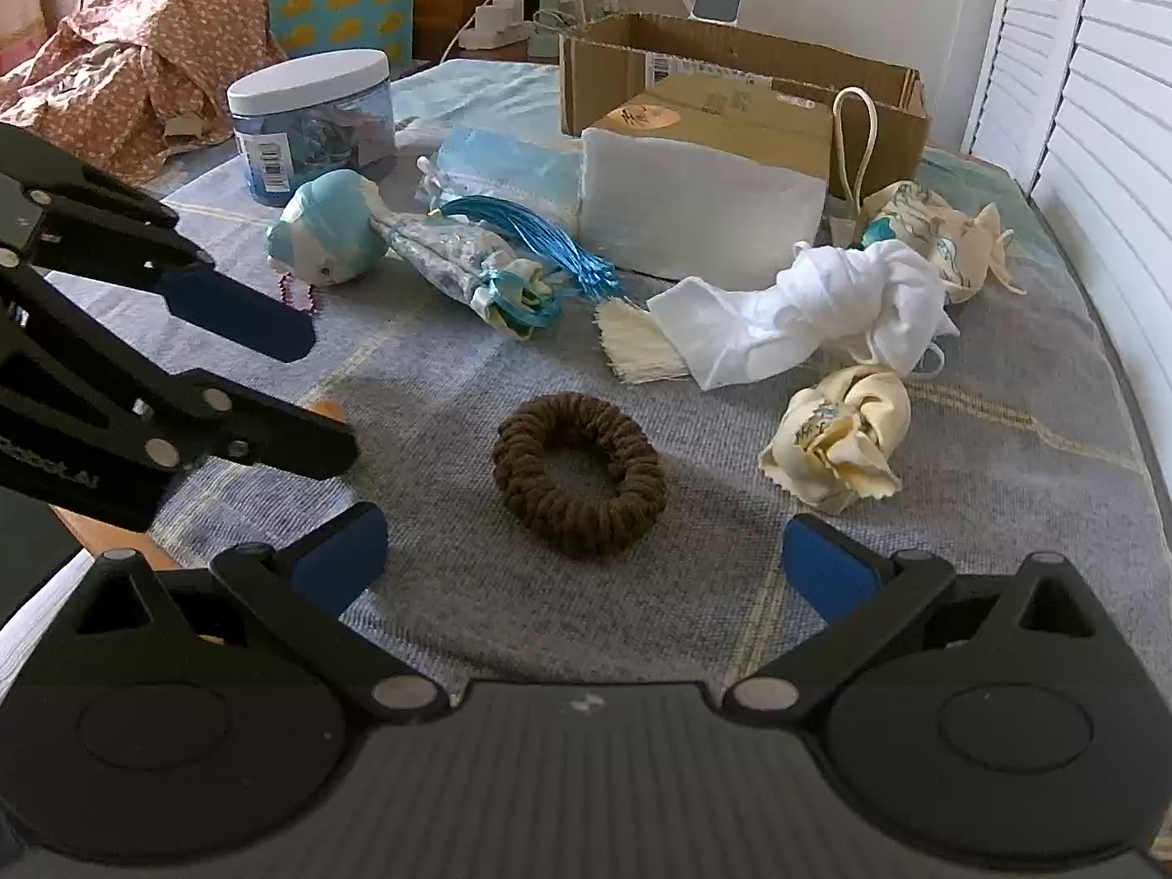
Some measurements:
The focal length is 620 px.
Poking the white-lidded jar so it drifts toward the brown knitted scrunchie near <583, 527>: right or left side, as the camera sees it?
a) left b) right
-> a)
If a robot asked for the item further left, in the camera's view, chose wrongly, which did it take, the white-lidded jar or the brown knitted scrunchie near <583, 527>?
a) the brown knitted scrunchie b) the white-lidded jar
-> a)
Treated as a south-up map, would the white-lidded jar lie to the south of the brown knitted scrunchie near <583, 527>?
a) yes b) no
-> a)
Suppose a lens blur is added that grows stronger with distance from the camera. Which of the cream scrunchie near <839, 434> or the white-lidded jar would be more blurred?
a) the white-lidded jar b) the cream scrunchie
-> a)
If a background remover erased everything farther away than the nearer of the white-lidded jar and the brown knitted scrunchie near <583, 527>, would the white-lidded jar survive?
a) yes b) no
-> b)
